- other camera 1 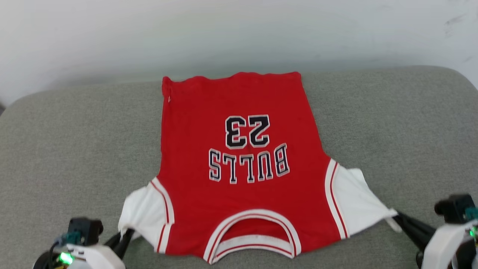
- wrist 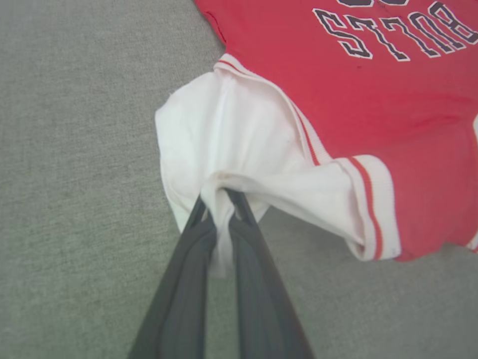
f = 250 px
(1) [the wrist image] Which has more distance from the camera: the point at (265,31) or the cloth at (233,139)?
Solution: For the cloth at (233,139) versus the point at (265,31), the deeper object is the point at (265,31).
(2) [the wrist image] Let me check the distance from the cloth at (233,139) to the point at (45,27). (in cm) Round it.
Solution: The Euclidean distance from the cloth at (233,139) to the point at (45,27) measures 20 cm.
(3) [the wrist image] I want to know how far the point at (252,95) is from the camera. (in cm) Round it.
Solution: Relative to the camera, the point at (252,95) sits at a depth of 15 cm.
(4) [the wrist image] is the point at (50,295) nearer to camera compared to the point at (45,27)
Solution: yep
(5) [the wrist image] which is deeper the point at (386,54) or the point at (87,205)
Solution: Given the point at (386,54) and the point at (87,205), the farther one from the lens is the point at (386,54).
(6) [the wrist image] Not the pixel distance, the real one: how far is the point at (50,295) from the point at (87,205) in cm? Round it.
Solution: The distance from the point at (50,295) to the point at (87,205) is 5 cm.
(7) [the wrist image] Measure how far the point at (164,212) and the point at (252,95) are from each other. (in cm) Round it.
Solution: The 3D distance between the point at (164,212) and the point at (252,95) comes to 9 cm.
